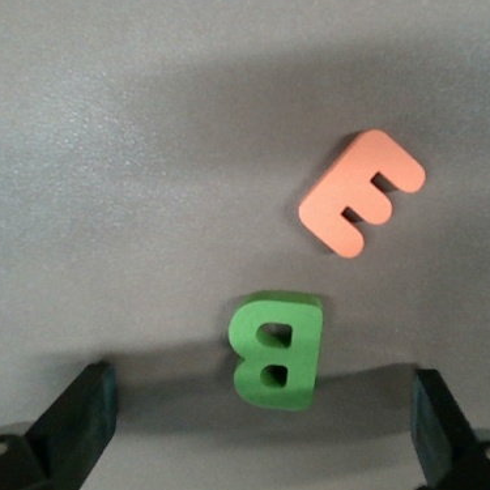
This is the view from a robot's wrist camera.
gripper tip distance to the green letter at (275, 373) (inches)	0.8
